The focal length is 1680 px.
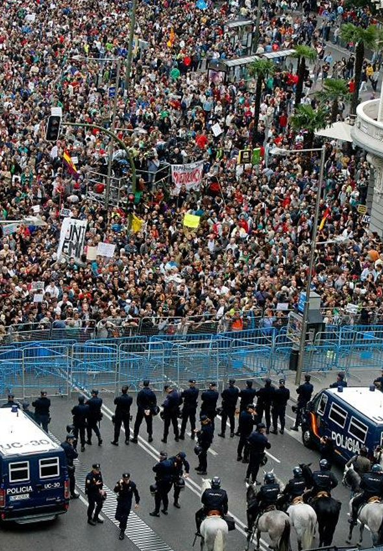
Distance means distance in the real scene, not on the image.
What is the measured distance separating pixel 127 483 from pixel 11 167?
28036 mm

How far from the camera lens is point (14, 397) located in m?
40.4

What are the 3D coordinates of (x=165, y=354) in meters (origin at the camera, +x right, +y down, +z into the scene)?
(-0.64, 1.97, 42.15)

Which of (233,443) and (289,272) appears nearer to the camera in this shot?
(233,443)

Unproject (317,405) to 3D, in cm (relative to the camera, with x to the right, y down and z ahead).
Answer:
(291, 301, 3871)

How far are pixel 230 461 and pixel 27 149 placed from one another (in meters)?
26.0

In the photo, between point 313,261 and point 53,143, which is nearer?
point 313,261

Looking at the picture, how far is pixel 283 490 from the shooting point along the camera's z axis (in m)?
34.6

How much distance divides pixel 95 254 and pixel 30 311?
18.6 ft

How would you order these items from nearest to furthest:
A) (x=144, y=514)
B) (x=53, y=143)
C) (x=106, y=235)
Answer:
(x=144, y=514), (x=106, y=235), (x=53, y=143)

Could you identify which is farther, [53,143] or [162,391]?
[53,143]

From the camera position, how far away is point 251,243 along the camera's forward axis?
2035 inches

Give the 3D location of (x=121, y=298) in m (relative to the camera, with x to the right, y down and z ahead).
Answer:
(-1.91, 0.64, 45.97)

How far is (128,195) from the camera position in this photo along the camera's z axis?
57.4m

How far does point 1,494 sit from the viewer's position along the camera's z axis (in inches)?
1318

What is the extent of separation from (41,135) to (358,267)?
17987 mm

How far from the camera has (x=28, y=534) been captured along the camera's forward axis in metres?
34.0

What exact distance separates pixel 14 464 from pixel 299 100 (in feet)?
115

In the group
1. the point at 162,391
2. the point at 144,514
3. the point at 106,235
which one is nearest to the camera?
the point at 144,514

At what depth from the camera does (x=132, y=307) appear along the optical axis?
44842 millimetres

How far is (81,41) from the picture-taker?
3040 inches

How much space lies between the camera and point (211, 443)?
38581 millimetres

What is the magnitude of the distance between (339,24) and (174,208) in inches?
994
